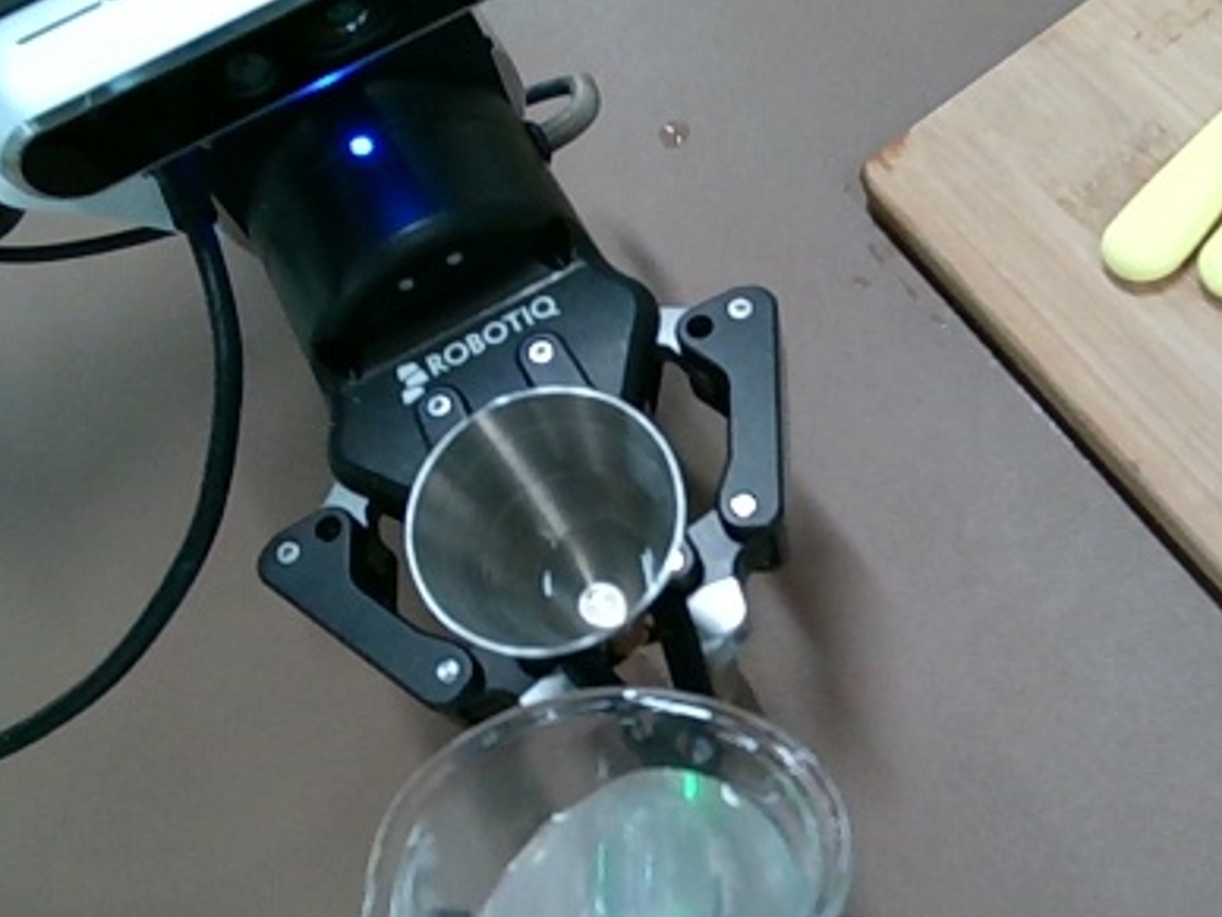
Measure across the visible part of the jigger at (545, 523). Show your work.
Real size: about 4.6 cm
Edge pixels: (406, 532), (685, 515)
Apparent size = sqrt((685 - 406)^2 + (532 - 515)^2) = 280 px
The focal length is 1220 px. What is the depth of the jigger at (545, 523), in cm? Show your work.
Distance = focal length * real size / apparent size = 1220 * 4.6 / 280 = 20.0 cm
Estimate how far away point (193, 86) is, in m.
0.193
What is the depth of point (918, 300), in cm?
35.9
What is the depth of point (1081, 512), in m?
0.321
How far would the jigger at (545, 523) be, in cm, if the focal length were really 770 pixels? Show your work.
Distance = focal length * real size / apparent size = 770 * 4.6 / 280 = 12.6 cm
